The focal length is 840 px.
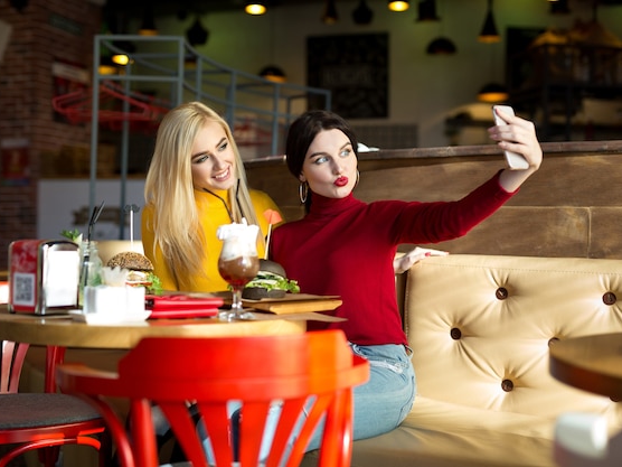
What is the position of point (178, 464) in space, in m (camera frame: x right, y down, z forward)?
(-0.23, 0.40, 1.47)

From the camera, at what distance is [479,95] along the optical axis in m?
10.3

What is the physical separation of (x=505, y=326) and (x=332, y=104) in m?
9.20

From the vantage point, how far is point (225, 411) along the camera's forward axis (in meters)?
1.16

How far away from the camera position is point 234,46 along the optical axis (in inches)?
458

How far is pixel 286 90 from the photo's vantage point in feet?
37.3

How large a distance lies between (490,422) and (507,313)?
320mm

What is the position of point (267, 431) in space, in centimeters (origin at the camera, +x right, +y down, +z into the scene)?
(-8, 39, 165)

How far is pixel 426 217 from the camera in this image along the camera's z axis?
2081mm

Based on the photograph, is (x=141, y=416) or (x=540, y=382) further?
(x=540, y=382)

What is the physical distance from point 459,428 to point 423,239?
18.6 inches

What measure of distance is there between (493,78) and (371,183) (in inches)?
335

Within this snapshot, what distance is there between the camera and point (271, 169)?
10.5 feet

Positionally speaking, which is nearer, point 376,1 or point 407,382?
point 407,382

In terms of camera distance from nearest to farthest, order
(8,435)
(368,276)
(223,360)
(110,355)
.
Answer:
(223,360) < (8,435) < (368,276) < (110,355)

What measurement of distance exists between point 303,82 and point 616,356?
34.1 feet

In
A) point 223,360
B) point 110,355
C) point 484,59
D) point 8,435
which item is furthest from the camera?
point 484,59

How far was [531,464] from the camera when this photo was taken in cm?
179

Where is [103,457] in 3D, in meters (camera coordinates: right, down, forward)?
(-0.50, 0.54, 2.01)

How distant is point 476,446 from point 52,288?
0.99 m

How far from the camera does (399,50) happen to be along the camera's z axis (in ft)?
36.4

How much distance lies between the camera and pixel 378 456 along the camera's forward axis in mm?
1824

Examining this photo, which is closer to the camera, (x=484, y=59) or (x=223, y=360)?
(x=223, y=360)
